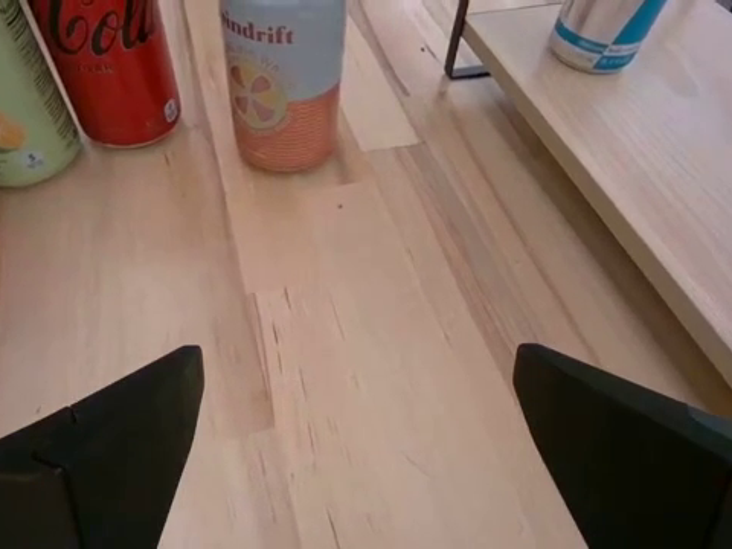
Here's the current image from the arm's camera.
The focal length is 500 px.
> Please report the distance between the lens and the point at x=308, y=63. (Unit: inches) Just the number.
9.8
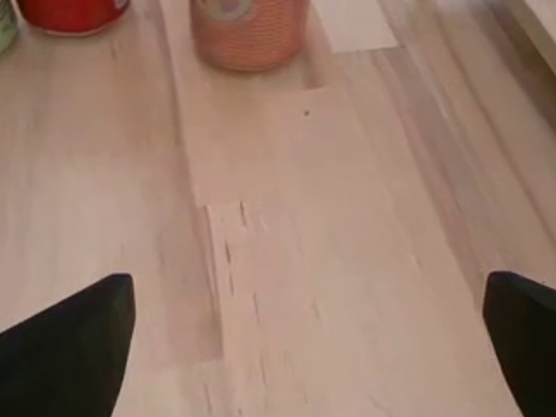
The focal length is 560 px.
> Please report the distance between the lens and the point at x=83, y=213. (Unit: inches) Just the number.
10.0
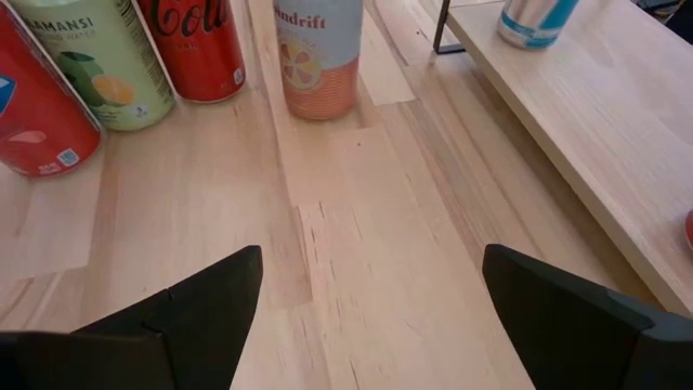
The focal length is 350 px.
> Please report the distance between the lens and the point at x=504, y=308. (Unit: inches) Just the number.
3.8
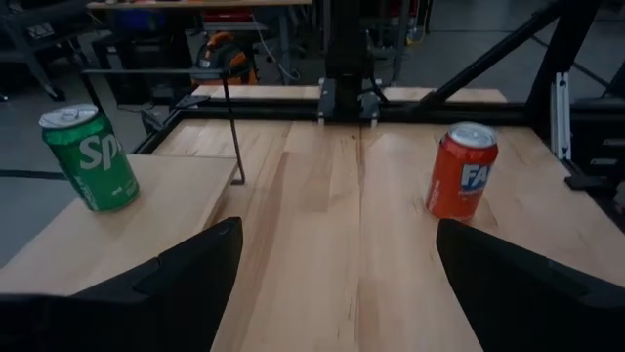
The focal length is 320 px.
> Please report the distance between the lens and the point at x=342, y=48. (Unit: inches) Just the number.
21.9
